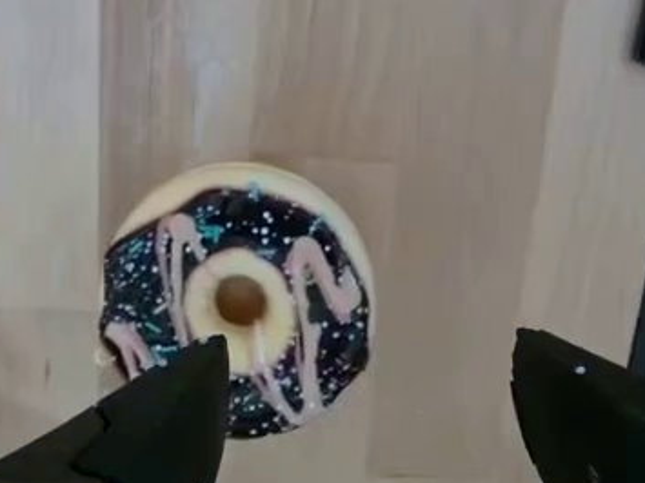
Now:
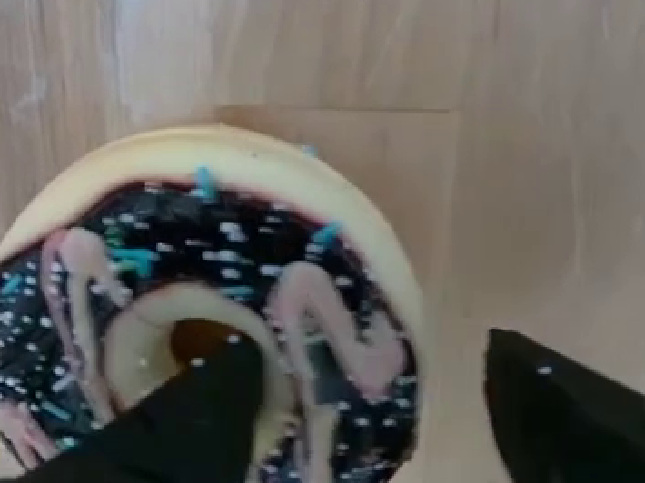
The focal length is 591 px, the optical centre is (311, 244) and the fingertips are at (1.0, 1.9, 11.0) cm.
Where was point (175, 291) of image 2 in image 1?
[230, 252]
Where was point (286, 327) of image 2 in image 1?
[294, 275]
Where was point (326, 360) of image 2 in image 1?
[316, 295]
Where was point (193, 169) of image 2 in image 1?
[248, 182]
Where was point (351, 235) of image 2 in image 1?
[338, 225]
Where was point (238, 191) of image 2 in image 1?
[273, 195]
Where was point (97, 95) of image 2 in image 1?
[179, 142]
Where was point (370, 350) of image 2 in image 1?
[341, 290]
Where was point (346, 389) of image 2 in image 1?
[327, 314]
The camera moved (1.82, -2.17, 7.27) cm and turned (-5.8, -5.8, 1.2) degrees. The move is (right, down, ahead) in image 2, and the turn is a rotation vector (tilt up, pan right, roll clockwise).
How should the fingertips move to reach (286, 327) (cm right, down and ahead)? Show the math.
Same point in image 1: (294, 275)
Lens distortion: small
Without the rotation = (294, 275) rotated by (5.8, 5.8, -1.2) degrees = (354, 215)
Disparity in y = 215 - 327 = -112 px
Pixels from centre = 215 - 244 = -29 px
Depth = (focal length * move down - pixels from centre * move ahead) / disparity = (591 * (-2.17) - (-29) * 7.27) / (-112) = (-1282.47 - (-210.83)) / (-112) = -1071.64 / (-112) = 9.6 cm
Right of the camera = (x - centre x) * depth / focal length = (286 - 311) * 9.6 / 591 = -0.4 cm
Down from the camera = (y - centre y) * depth / focal length = (327 - 244) * 9.6 / 591 = 1.3 cm
Offset = (right, down, depth) - fingertips = (-0.4, 1.3, 9.6) - (1.0, 1.9, 11.0) = (-1.4, -0.6, -1.4) cm
Between the fingers? maybe
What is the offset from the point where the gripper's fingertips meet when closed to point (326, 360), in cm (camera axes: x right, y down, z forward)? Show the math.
Same point in image 1: (316, 295)
Lens distortion: small
Without the rotation = (316, 295) rotated by (5.8, 5.8, -1.2) degrees = (376, 234)
Disparity in y = 234 - 360 = -126 px
Pixels from centre = 234 - 244 = -10 px
Depth = (focal length * move down - pixels from centre * move ahead) / disparity = (591 * (-2.17) - (-10) * 7.27) / (-126) = (-1282.47 - (-72.7)) / (-126) = -1209.77 / (-126) = 9.6 cm
Right of the camera = (x - centre x) * depth / focal length = (326 - 311) * 9.6 / 591 = 0.2 cm
Down from the camera = (y - centre y) * depth / focal length = (360 - 244) * 9.6 / 591 = 1.9 cm
Offset = (right, down, depth) - fingertips = (0.2, 1.9, 9.6) - (1.0, 1.9, 11.0) = (-0.8, 0.0, -1.4) cm
Between the fingers? yes
